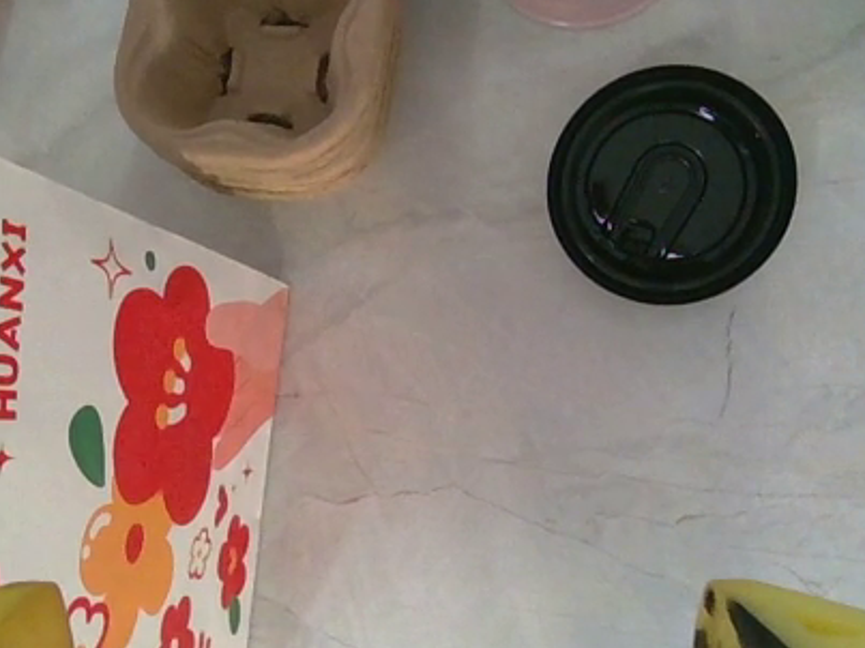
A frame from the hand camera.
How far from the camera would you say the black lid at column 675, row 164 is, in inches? 13.1 inches
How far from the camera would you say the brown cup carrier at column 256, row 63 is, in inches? 14.5 inches
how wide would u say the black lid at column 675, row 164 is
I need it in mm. 89 millimeters
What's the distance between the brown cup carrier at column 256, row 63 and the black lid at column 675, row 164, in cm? 18.1 centimeters
